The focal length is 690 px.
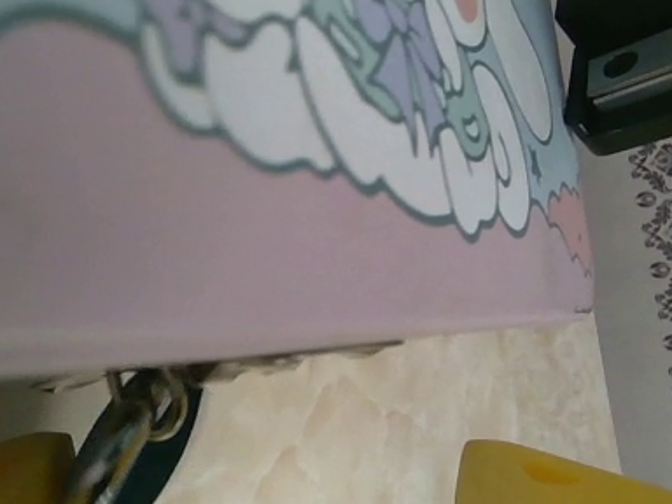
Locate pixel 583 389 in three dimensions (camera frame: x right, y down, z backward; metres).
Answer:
(0.159, 0.089, -0.469)

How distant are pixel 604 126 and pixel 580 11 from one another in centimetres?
2.3

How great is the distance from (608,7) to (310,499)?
5.00 inches

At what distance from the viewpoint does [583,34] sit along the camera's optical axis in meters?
0.134

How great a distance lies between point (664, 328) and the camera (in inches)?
23.41

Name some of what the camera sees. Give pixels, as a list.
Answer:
- padlock [135, 476]

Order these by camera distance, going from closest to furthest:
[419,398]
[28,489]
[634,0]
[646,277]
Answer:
[28,489] → [634,0] → [419,398] → [646,277]

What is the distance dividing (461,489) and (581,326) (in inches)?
16.86

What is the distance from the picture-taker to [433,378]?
0.824ft

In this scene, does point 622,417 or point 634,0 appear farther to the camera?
point 622,417

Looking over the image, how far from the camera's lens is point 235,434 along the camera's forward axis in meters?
0.150

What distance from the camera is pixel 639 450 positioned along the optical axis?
599mm

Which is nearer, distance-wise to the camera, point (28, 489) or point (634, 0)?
point (28, 489)

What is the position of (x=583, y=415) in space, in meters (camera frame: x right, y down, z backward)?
(0.155, 0.103, -0.456)

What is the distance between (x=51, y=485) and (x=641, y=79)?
0.110 meters

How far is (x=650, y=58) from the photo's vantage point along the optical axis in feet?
0.395

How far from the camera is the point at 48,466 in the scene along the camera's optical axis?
81 mm

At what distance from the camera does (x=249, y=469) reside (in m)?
0.153
